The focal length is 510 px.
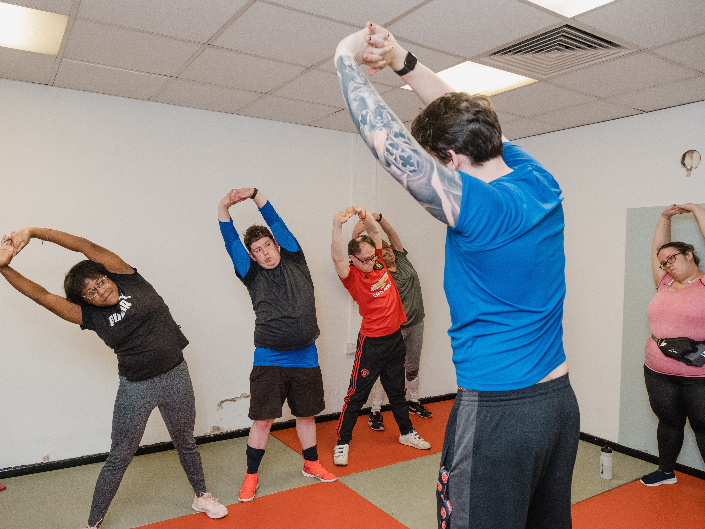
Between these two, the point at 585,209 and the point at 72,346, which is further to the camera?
the point at 585,209

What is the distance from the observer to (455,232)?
38.4 inches

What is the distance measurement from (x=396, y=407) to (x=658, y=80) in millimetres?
2764

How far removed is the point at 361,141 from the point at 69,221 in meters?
2.56

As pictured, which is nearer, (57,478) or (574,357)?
(57,478)

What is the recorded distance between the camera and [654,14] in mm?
2301

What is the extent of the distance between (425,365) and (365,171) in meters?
1.97

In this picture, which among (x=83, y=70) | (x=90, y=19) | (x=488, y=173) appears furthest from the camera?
(x=83, y=70)

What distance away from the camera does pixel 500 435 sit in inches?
40.2

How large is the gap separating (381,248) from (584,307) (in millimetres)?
1774

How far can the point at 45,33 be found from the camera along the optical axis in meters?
2.65

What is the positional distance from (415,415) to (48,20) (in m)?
3.90

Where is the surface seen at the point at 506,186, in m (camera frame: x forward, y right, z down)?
(1.00, 0.30, -0.15)

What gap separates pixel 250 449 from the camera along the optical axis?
3098 millimetres

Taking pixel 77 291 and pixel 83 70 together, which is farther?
pixel 83 70

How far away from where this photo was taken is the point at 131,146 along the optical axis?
3629mm

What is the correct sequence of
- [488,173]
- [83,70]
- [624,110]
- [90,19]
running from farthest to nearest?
[624,110], [83,70], [90,19], [488,173]

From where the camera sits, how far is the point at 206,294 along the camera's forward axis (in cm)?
390

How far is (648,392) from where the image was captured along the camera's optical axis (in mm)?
3457

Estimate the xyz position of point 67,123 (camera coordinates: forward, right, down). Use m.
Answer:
(3.42, -1.90, -0.94)

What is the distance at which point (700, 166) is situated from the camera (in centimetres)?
350

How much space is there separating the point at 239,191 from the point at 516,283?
246 cm

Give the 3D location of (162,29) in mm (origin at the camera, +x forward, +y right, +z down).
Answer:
(2535, -940, -1158)
